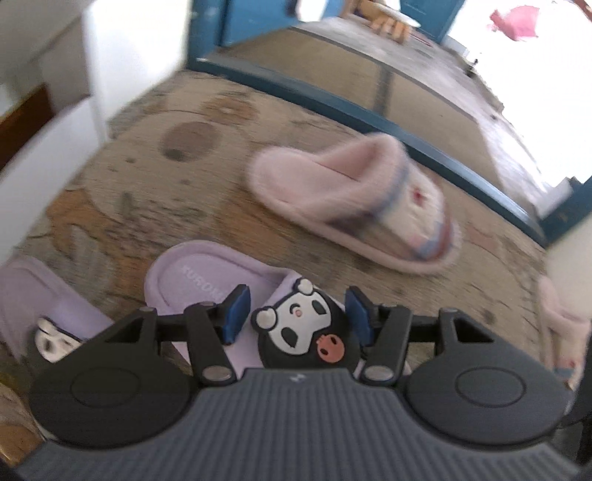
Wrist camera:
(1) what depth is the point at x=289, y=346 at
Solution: about 109 millimetres
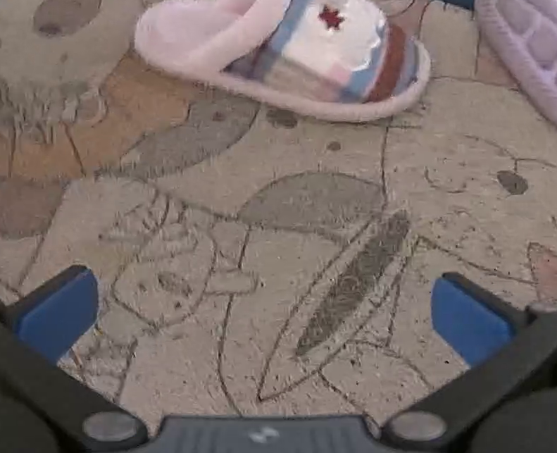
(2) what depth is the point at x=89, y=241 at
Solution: about 382 millimetres
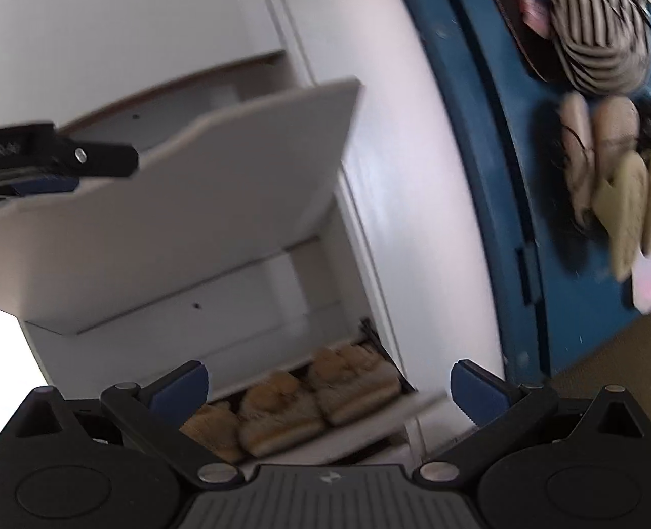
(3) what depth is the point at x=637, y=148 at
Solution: about 510 millimetres
